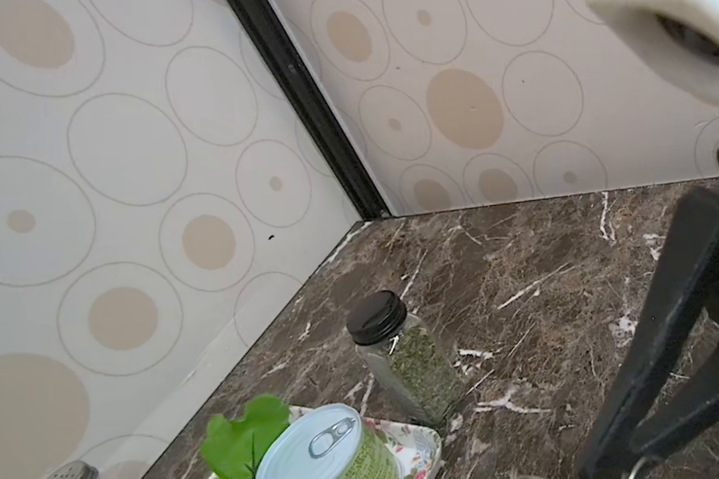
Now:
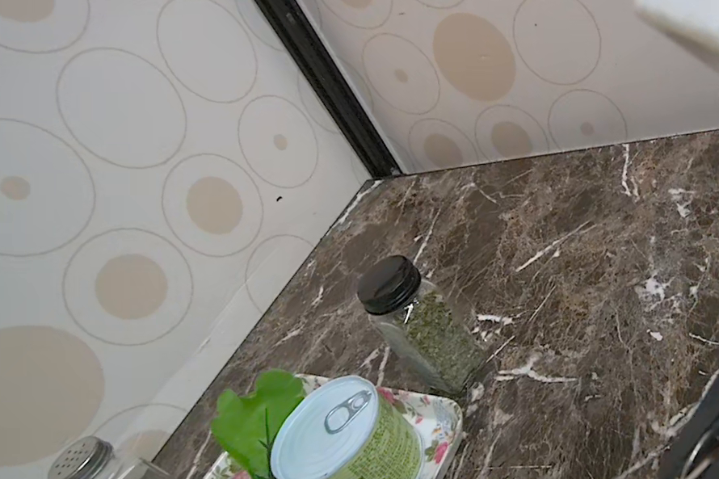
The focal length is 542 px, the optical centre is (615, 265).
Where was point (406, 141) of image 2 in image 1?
[397, 186]
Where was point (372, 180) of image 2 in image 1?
[362, 221]
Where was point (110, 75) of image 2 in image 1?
[119, 118]
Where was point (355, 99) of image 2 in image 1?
[349, 145]
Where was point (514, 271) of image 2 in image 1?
[495, 308]
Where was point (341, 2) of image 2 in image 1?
[341, 56]
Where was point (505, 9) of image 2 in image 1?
[495, 66]
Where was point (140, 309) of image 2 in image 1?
[130, 341]
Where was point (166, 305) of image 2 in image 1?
[156, 338]
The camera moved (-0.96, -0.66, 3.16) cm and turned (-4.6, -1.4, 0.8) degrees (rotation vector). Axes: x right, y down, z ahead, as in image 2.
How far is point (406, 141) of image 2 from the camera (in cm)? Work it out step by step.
Same point in image 1: (397, 186)
Lens distortion: small, but non-square pixels can throw off triangulation
Estimated depth ≈ 77.3 cm
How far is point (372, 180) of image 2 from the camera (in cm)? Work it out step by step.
Same point in image 1: (362, 221)
Lens distortion: small
With the camera's turn undone = (362, 221) rotated by (4.6, 1.4, -0.8) degrees = (375, 181)
Parallax in x = 375 - 372 = 3 px, too small to triangulate
Estimated depth ≈ 74.5 cm
